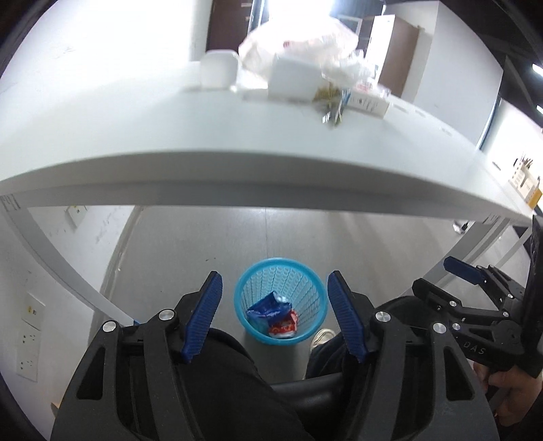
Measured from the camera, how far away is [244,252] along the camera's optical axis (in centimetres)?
94.2

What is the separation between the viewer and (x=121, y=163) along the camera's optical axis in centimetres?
10.6

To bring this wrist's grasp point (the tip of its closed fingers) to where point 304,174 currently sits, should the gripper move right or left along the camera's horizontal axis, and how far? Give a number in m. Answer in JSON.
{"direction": "right", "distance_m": 0.020}

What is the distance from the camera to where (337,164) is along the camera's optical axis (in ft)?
0.42

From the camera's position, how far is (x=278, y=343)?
467 millimetres

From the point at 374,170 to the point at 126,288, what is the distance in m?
0.96

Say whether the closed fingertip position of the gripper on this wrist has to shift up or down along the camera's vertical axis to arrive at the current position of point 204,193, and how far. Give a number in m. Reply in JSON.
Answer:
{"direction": "up", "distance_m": 0.060}

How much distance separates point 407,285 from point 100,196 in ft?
4.01

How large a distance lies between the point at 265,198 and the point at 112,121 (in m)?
0.18

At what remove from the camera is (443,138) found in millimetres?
397

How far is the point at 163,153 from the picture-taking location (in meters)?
0.11

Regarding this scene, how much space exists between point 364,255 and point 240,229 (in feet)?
2.19

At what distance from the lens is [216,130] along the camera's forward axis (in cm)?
13.4

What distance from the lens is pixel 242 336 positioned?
0.68m

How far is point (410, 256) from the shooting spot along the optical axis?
1067 millimetres

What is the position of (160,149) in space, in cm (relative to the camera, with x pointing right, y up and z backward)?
(-6.9, 4.6, -10.8)

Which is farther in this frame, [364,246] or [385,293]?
[364,246]

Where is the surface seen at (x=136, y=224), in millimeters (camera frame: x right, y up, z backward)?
(-735, 2, -942)

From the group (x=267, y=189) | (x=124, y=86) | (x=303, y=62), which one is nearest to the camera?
(x=267, y=189)

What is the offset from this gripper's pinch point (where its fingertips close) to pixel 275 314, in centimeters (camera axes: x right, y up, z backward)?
(0.3, -27.3, -53.9)

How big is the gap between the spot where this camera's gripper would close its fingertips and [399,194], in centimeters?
12.2

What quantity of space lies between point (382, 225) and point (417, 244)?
0.971 ft

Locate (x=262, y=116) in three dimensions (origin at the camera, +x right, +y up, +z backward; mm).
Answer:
(-10, 97, -168)

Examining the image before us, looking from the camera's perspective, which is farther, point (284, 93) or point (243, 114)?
point (284, 93)

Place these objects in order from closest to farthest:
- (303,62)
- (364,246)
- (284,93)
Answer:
(303,62)
(284,93)
(364,246)

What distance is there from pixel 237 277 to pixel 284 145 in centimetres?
78.9
